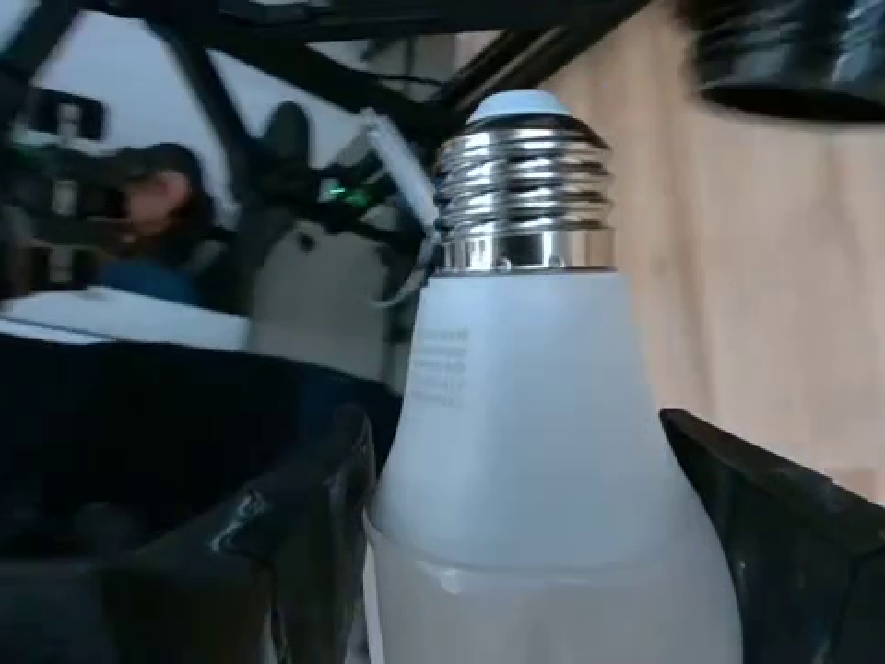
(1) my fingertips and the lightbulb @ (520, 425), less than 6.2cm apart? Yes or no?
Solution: Yes
